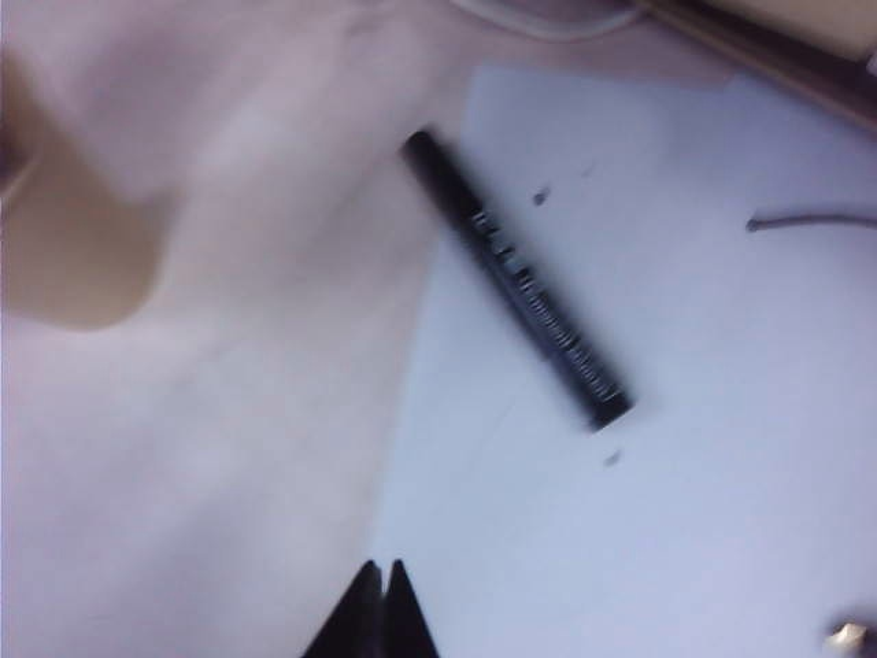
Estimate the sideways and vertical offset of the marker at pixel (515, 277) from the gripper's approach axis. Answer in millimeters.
32 right, then 25 down
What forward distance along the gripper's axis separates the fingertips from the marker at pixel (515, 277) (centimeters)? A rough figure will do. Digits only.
15
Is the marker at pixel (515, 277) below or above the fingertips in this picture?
above
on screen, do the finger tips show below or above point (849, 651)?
above
